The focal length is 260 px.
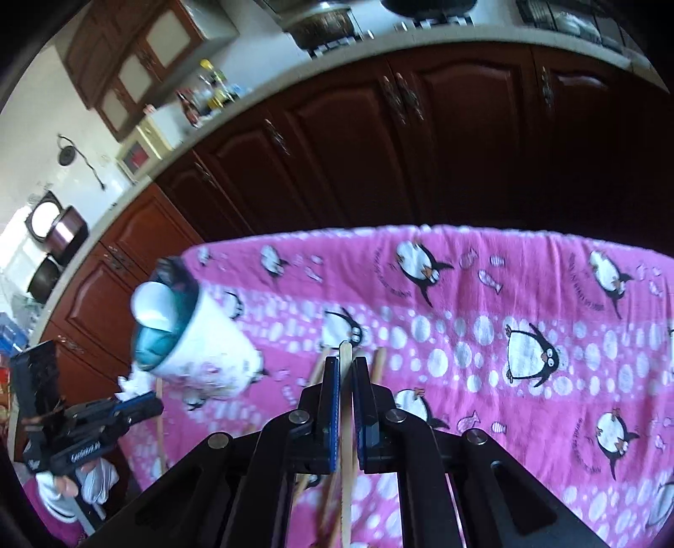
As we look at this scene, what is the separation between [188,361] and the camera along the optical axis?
0.693ft

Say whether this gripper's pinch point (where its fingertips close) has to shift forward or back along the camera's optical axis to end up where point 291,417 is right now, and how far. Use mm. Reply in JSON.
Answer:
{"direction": "back", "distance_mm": 51}

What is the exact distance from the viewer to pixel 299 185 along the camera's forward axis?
890mm

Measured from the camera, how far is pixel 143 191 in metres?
0.929

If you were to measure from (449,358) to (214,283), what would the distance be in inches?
14.85

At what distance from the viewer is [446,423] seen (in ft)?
0.591

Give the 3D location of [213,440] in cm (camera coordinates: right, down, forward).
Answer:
(-3.9, 4.3, 6.4)

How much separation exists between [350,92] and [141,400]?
0.801m

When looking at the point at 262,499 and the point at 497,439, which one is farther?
the point at 497,439

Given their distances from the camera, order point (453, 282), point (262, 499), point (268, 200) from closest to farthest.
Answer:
1. point (262, 499)
2. point (453, 282)
3. point (268, 200)

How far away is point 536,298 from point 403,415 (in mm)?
181

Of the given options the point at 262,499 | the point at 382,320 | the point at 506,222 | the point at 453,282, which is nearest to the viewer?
the point at 262,499

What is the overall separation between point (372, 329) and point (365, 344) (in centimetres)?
1.7

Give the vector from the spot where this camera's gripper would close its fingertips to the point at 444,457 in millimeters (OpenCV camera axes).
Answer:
(30, 9, -68)

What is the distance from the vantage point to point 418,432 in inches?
2.73

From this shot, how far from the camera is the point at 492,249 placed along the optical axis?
0.199 meters

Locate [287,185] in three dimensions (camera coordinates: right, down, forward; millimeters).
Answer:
(-195, -429, 898)

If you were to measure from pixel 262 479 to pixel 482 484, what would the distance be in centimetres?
5.6

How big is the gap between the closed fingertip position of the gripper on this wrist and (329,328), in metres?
0.154

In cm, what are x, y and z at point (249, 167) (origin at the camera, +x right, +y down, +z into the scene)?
(-34.2, -50.4, 85.4)

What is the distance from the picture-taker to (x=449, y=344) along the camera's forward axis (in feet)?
0.710

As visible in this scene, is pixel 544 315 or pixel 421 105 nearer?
pixel 544 315

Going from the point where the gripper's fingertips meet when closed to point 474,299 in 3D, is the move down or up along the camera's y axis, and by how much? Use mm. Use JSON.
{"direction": "up", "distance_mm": 37}

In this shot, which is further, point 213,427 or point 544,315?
point 213,427

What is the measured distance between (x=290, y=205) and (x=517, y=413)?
1.009 metres

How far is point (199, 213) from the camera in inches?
44.31

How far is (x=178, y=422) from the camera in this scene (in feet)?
0.932
